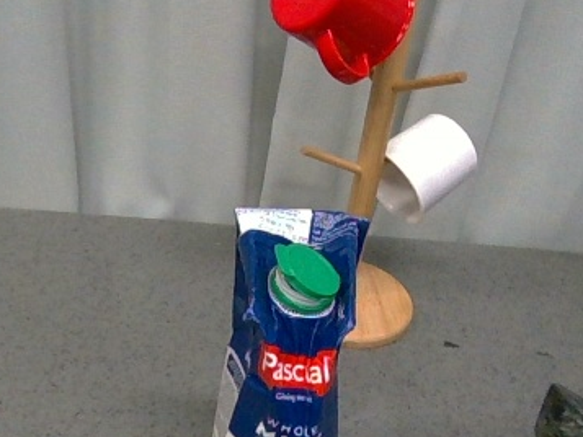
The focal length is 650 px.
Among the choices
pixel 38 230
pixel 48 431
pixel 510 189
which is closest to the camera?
pixel 48 431

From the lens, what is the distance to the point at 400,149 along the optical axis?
21.59 inches

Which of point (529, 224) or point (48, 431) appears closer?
point (48, 431)

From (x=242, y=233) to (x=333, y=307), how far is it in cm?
5.5

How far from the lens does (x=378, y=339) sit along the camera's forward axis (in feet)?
1.850

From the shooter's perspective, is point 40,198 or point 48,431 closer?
point 48,431

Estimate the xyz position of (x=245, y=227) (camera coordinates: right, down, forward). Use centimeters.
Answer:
(-2.2, 0.5, 31.3)

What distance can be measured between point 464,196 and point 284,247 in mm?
481

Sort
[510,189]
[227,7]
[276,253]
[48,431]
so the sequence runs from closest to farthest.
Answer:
[276,253] → [48,431] → [227,7] → [510,189]

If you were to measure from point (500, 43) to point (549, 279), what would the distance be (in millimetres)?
246

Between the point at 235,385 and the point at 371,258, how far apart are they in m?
0.389

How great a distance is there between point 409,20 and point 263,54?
219mm

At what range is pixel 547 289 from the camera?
0.696 meters

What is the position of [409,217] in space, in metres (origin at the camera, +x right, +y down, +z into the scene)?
(0.099, 0.001, 0.581)

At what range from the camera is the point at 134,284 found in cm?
59.8

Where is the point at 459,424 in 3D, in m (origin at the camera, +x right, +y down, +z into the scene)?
(0.126, 0.156, 0.498)

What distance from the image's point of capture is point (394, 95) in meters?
0.514

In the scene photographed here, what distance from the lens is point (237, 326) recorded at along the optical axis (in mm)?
354

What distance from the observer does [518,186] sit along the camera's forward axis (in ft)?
2.408

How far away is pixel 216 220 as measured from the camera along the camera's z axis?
720mm

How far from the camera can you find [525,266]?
0.732 m

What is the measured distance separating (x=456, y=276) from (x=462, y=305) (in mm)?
52

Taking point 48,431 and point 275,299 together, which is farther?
point 48,431
